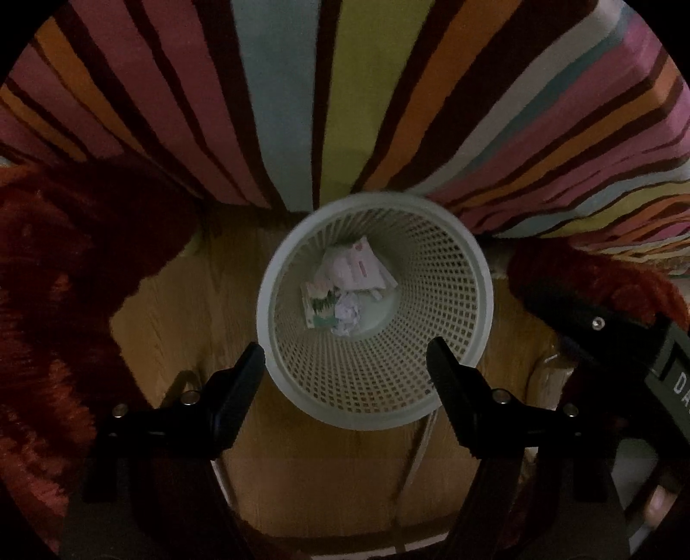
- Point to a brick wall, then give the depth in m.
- no brick wall in this image
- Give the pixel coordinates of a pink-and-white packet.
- (360, 266)
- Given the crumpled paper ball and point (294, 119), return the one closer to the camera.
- point (294, 119)
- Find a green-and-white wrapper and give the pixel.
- (320, 305)
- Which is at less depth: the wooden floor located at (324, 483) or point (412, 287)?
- point (412, 287)
